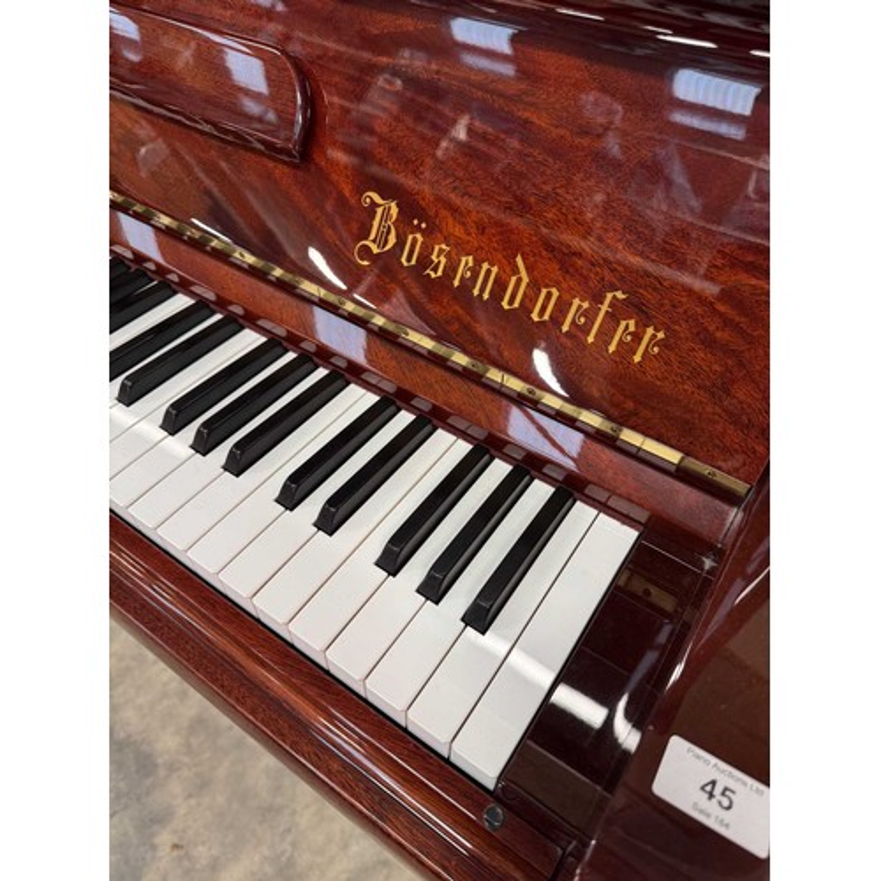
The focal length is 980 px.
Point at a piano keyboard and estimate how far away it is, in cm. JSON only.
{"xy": [353, 524], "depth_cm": 54.5}
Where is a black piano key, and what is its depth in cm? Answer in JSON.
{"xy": [517, 562], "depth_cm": 51.8}
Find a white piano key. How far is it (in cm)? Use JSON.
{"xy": [541, 652], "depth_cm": 49.1}
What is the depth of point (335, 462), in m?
0.573
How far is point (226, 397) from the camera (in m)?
0.618
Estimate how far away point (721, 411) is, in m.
0.487
